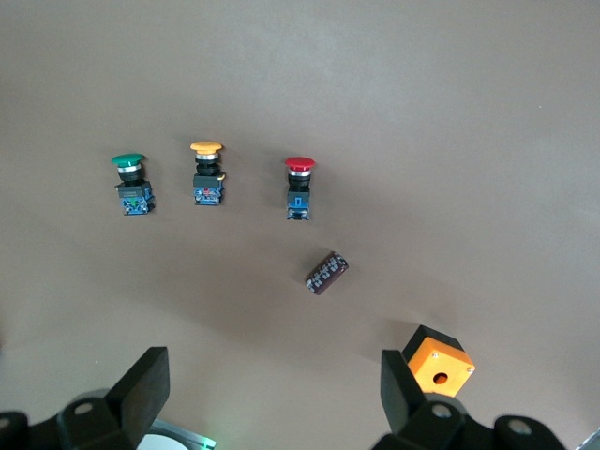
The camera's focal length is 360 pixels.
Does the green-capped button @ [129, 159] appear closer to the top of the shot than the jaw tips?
yes
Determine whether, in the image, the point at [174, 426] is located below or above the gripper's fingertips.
below
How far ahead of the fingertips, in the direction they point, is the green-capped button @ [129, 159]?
318 mm
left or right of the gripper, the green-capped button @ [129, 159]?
left
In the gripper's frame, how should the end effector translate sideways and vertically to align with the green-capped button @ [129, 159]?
left 209 mm / up 110 mm
